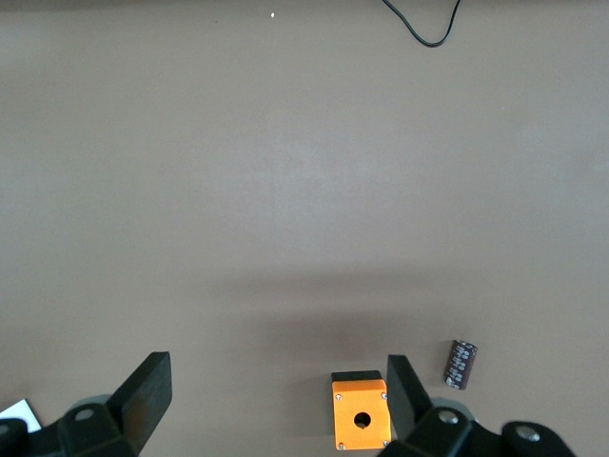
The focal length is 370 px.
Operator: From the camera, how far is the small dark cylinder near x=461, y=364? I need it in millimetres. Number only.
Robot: 505
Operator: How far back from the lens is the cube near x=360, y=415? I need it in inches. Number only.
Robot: 19.5
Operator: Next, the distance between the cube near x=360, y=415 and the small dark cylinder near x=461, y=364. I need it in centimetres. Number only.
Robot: 15.7
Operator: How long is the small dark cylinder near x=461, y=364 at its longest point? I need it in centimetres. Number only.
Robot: 6.5
